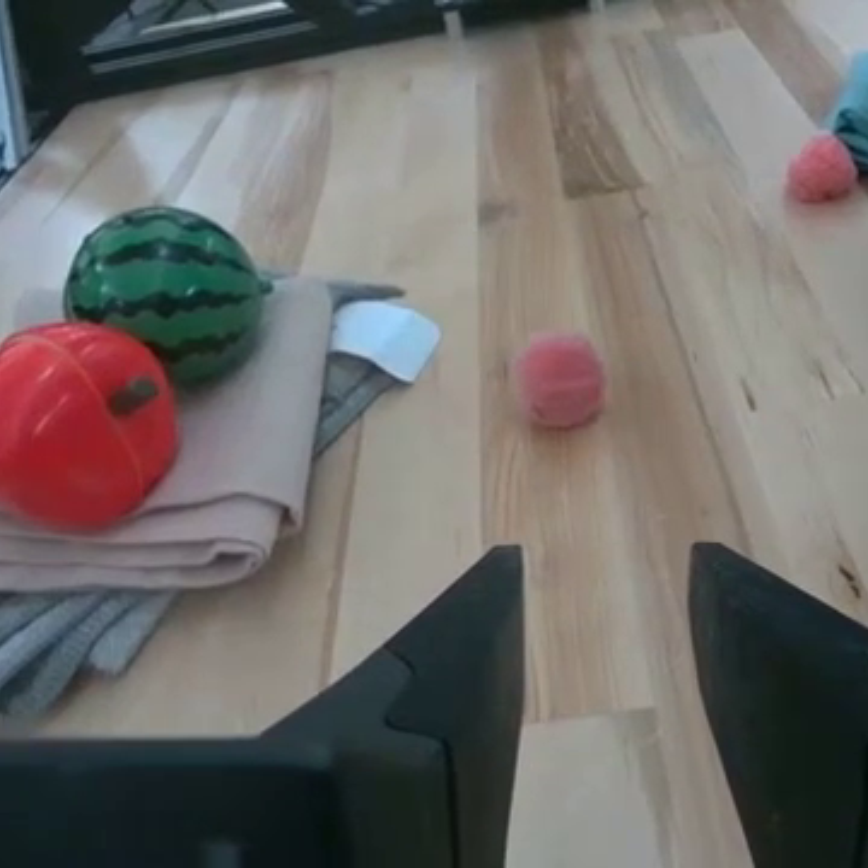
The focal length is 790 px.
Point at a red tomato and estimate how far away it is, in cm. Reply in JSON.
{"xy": [61, 420], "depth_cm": 20.9}
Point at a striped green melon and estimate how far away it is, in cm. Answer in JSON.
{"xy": [162, 280], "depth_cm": 24.4}
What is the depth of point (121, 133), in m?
0.55
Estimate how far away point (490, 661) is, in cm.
7.6
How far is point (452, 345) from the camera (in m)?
0.31
